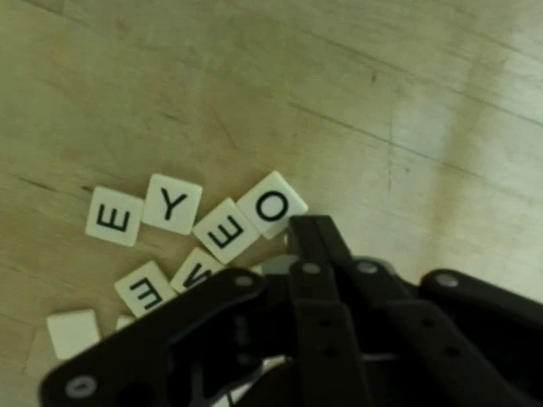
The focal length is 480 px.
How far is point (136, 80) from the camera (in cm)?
16.7
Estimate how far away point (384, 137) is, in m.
0.17
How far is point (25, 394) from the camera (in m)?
0.20
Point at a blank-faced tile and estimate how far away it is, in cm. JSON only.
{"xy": [73, 333], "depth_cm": 18.8}
